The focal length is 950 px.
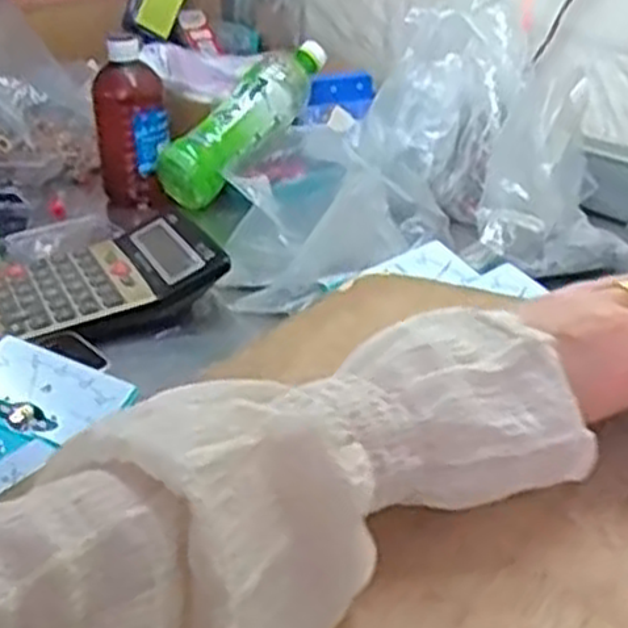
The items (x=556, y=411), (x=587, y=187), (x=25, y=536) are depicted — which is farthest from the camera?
(x=587, y=187)

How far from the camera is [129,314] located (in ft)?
2.38

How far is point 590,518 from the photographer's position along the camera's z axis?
16.55 inches

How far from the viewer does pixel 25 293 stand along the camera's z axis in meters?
0.76

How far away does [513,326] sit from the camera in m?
0.43

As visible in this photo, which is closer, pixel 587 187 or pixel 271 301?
pixel 271 301

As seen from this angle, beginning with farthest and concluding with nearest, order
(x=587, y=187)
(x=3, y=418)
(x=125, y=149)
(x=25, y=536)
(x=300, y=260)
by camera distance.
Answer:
(x=125, y=149), (x=587, y=187), (x=300, y=260), (x=3, y=418), (x=25, y=536)

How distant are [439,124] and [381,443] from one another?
0.59 metres

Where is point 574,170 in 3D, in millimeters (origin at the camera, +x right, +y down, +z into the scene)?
(229, -126, 861)

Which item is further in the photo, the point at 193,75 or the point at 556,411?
the point at 193,75

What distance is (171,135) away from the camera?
996 mm

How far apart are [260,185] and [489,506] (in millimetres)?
376

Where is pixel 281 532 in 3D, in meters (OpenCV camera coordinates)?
(-0.011, 0.076, 0.325)

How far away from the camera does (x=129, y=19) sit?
1.28m

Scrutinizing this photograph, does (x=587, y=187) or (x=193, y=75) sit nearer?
(x=587, y=187)

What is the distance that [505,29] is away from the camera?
965 millimetres

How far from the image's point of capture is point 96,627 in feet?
0.89

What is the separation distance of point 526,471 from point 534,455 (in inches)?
0.40

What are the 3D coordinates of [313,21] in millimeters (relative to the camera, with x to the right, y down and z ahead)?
(-2, -380, 1273)

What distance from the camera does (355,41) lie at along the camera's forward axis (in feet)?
4.10

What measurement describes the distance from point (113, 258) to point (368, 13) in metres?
0.58

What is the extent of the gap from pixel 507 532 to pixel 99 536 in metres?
0.20

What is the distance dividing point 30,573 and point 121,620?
0.105ft
